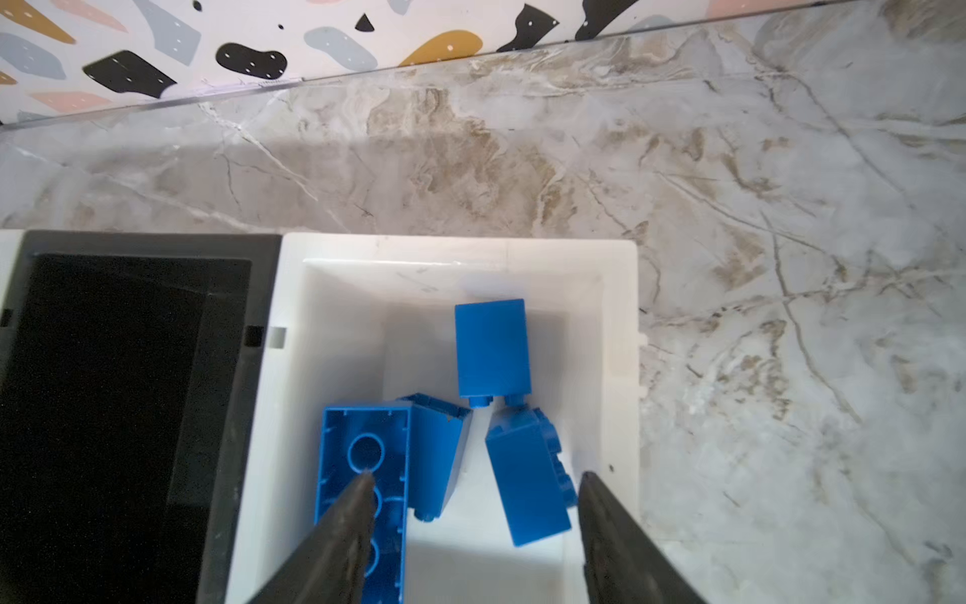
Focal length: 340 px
Relative to the jaws, the side-to-side position of the blue brick seen at (364, 433) is 39 millimeters left.
Relative to the jaws, the side-to-side position of the blue lego seen at (535, 485) is 20 millimeters right.
Counting only the direction the gripper points, the blue lego seen at (535, 485) is ahead of the jaw tips by 10 millimeters.
The approach-axis offset between the TCP and the blue brick seen at (364, 433) is 29 millimeters.
